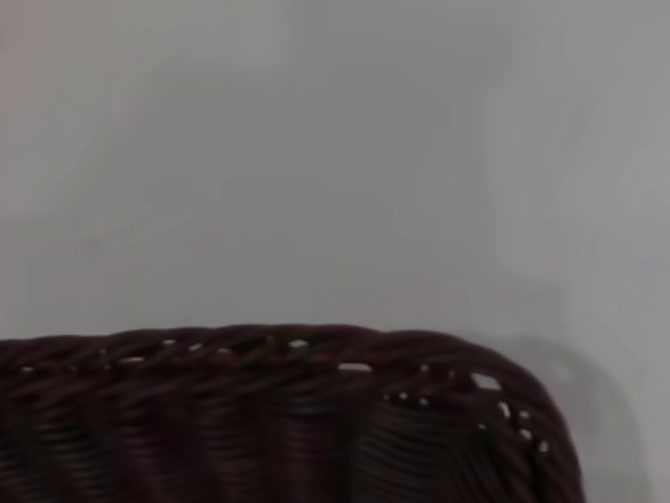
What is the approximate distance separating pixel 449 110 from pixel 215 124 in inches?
3.25

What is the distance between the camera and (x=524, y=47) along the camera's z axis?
0.364 meters

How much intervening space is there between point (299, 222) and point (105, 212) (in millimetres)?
67

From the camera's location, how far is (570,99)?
35.8 centimetres

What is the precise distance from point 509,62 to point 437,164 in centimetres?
4.6

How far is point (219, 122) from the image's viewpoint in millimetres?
360

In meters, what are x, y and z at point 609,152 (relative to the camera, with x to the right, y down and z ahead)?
(0.095, -0.034, 0.353)

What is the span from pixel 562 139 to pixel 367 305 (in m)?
0.091

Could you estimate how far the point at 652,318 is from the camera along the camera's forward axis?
13.19 inches

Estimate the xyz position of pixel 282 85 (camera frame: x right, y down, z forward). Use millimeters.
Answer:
(-19, -59, 363)

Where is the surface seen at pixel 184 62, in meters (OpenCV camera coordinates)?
(-0.054, -0.068, 0.368)

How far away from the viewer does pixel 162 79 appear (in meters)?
0.366

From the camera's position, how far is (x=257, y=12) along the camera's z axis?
14.66 inches

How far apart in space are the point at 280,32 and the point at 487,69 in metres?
0.076

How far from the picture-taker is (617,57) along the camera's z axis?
361 millimetres

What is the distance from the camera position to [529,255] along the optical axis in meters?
0.340

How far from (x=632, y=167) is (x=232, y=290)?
0.144 metres

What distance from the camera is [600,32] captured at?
36.3 cm
